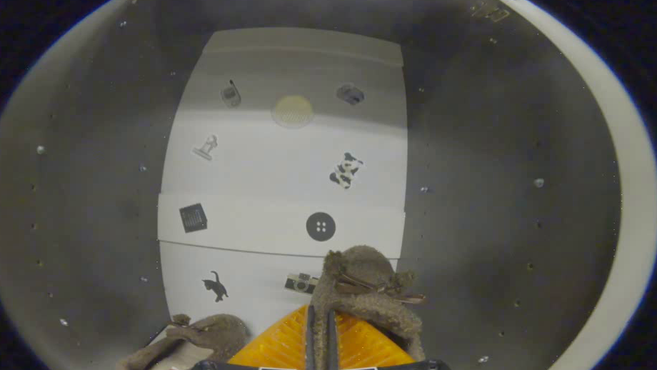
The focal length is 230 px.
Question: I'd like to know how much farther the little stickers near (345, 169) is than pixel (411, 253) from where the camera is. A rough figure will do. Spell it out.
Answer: Forty-two millimetres

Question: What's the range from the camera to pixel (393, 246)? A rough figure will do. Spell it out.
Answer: Two hundred ninety-nine millimetres

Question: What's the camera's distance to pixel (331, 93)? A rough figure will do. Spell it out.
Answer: Three hundred twenty-eight millimetres

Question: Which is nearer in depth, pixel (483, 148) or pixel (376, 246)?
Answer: Pixel (483, 148)

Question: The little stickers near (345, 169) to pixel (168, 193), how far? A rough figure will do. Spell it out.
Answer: Two hundred forty-eight millimetres

